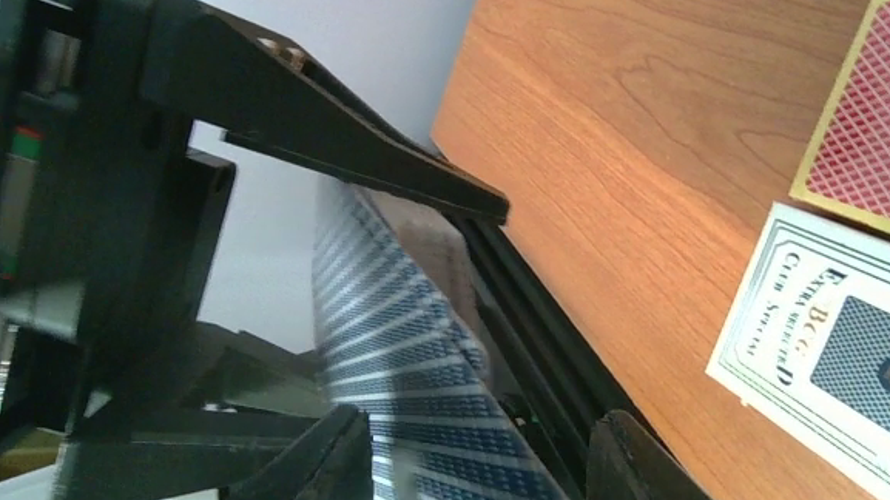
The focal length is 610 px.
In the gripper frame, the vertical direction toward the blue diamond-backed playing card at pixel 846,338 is down.
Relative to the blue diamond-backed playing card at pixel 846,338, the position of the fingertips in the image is lower.
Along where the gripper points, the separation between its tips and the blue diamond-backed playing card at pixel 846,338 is 0.071 m.
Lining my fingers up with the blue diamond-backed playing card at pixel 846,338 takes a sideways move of 0.103 m to the right.
